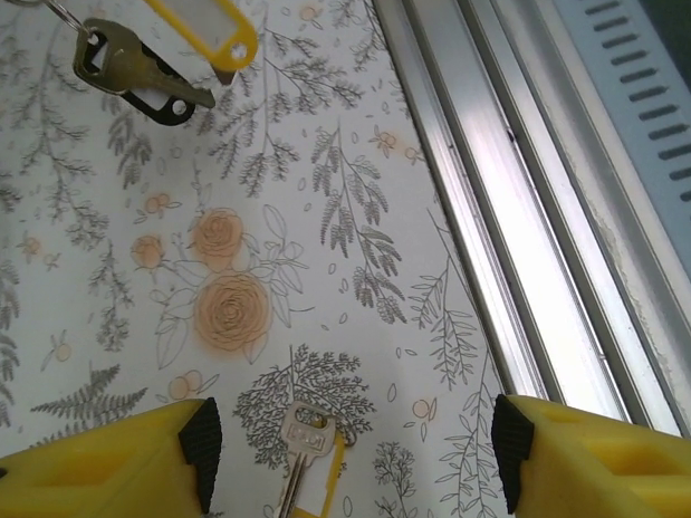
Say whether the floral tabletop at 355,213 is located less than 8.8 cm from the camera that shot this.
no

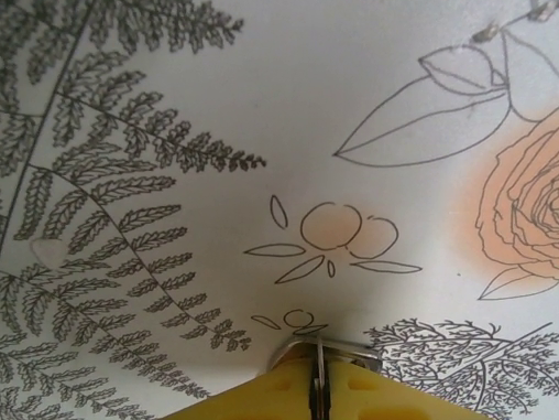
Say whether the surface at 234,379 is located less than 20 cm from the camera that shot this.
yes

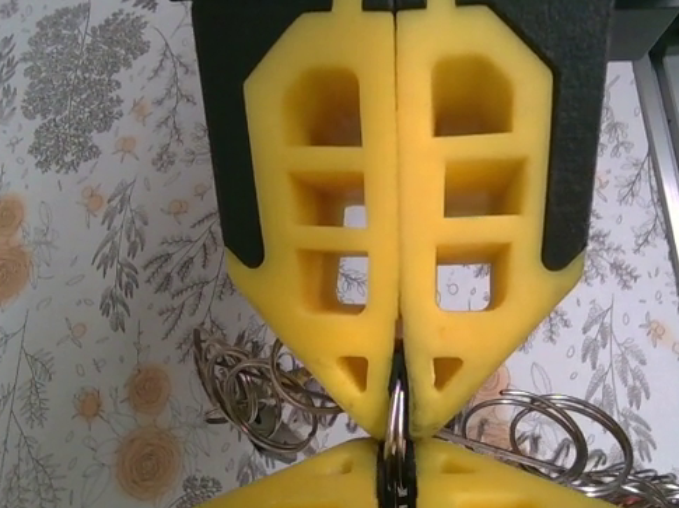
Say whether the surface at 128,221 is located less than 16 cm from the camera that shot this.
no

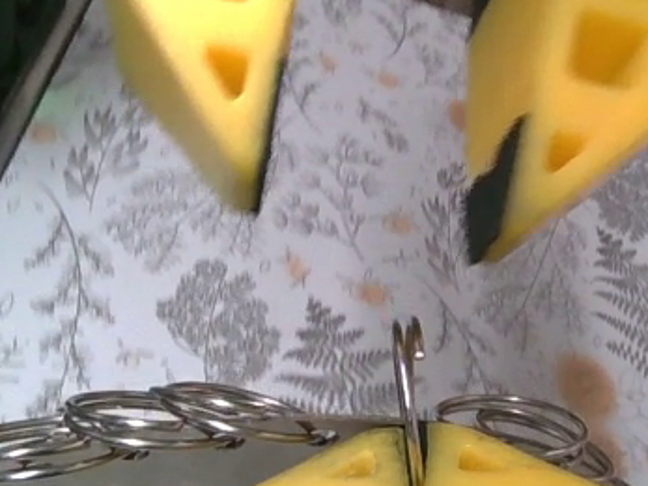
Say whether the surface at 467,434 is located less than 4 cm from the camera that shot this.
no

